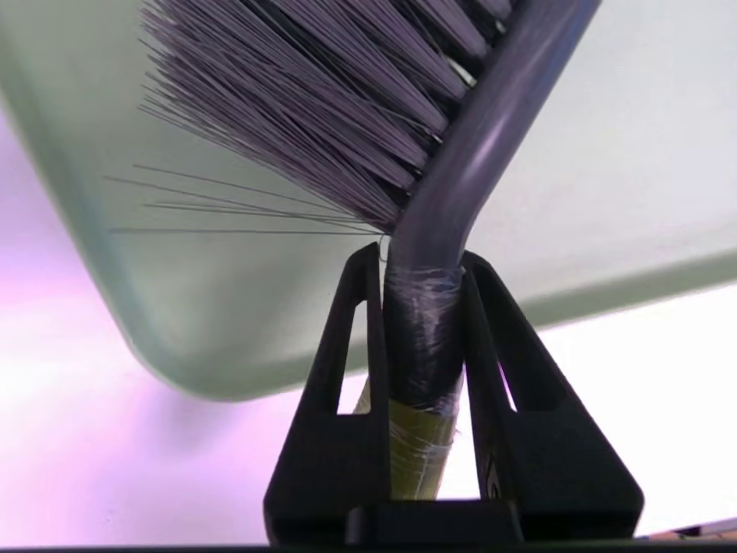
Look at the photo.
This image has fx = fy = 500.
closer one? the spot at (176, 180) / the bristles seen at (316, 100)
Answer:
the bristles seen at (316, 100)
